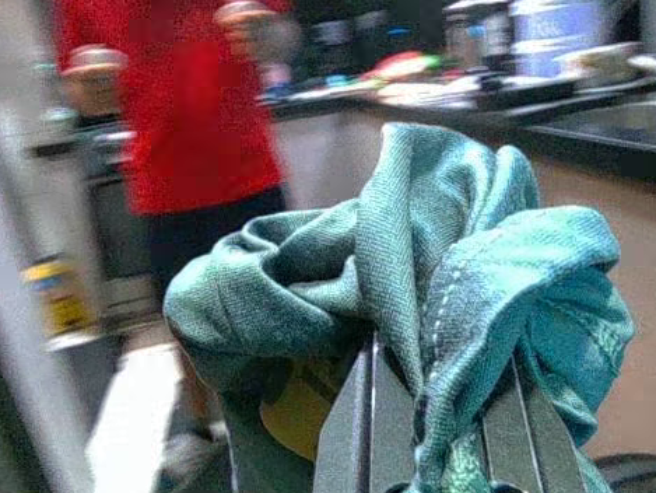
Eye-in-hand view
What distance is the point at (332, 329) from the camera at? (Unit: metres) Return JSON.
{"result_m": 0.101}

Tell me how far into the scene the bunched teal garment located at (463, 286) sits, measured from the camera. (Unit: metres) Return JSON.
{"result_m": 0.080}

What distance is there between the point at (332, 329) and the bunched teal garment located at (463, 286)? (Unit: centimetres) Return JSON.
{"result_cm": 2.9}

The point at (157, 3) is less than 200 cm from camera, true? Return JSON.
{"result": true}

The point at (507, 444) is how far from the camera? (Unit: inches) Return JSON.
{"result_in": 2.7}

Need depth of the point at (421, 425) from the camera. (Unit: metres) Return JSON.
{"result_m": 0.072}

